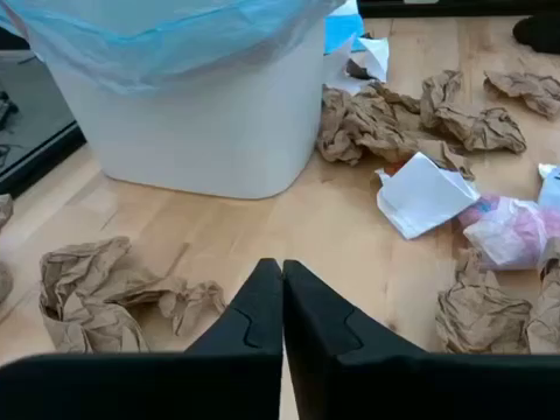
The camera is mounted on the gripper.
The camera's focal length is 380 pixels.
Which sits in front relative to the camera, the point at <7, 83> or the point at <555, 224>?

point at <555, 224>

What's the 3D distance the point at <99, 284> to the point at <496, 272> in cm? Number only.

24.1

Where along the depth axis is the point at <337, 259>, counting from the camera in cm? Number only.

23.9

